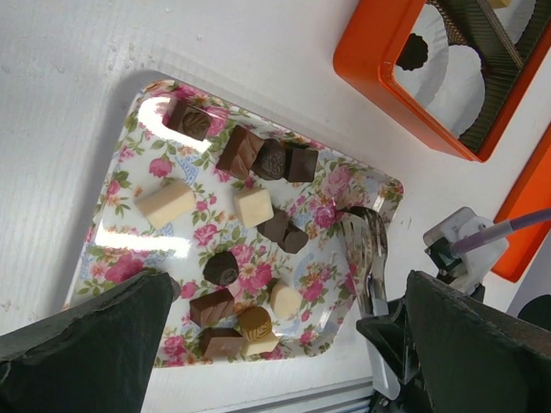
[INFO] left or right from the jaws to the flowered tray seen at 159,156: left
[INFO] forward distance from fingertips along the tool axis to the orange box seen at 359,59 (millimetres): 213
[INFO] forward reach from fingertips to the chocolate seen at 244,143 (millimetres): 153
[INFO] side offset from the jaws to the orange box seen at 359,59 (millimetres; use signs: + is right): 54
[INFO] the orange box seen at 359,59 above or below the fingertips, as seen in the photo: above
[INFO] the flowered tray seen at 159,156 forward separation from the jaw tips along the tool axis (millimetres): 130
